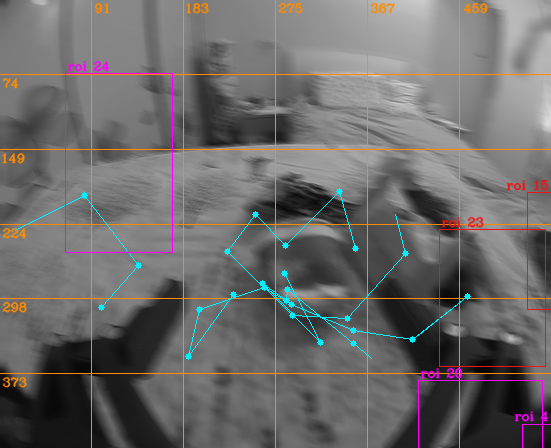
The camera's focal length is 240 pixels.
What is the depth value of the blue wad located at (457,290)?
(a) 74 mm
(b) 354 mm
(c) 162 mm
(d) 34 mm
c
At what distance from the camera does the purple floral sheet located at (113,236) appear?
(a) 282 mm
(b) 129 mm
a
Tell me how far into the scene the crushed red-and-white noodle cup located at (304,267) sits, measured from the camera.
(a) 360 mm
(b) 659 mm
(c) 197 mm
c
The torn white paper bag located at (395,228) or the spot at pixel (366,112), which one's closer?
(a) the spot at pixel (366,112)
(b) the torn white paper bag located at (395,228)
b
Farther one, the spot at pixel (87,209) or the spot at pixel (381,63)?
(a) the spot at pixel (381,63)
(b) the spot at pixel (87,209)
a
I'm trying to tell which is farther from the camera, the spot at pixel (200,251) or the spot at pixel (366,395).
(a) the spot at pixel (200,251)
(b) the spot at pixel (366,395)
a
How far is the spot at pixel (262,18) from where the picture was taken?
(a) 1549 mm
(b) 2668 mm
a
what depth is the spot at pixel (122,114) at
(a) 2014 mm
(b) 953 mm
b
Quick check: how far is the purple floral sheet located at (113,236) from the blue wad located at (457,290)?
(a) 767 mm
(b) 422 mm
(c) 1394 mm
b
